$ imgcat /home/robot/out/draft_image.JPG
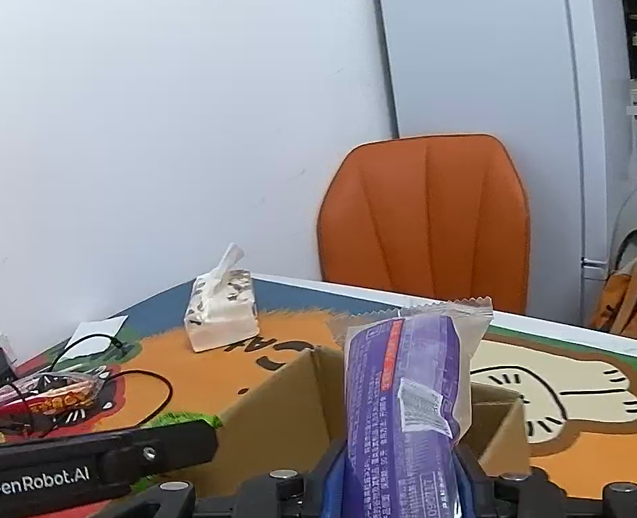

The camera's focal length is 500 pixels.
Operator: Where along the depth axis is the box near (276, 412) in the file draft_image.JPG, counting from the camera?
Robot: Roughly 31.6 centimetres.
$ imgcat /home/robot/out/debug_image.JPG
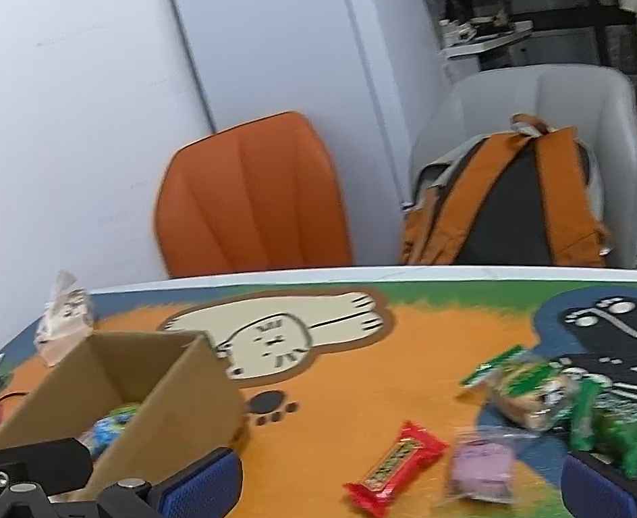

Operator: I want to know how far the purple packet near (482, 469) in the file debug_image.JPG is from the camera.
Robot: Looks like 25.8 centimetres.
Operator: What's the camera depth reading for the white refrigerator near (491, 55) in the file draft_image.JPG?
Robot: It's about 102.0 centimetres away.
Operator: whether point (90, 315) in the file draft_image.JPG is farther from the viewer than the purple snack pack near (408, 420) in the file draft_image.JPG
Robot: yes
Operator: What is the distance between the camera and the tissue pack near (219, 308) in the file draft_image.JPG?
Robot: The depth is 60.2 centimetres.
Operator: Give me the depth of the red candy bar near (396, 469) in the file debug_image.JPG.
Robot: It's about 28.8 centimetres away.
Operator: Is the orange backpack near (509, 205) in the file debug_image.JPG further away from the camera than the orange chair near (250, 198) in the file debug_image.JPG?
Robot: no
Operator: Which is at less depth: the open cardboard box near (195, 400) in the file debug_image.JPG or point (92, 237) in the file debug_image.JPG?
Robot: The nearer one is the open cardboard box near (195, 400) in the file debug_image.JPG.
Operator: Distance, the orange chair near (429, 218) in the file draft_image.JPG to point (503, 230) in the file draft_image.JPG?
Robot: About 18.2 centimetres, straight-line.
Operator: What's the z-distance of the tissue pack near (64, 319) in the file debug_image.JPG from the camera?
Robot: About 66.4 centimetres from the camera.
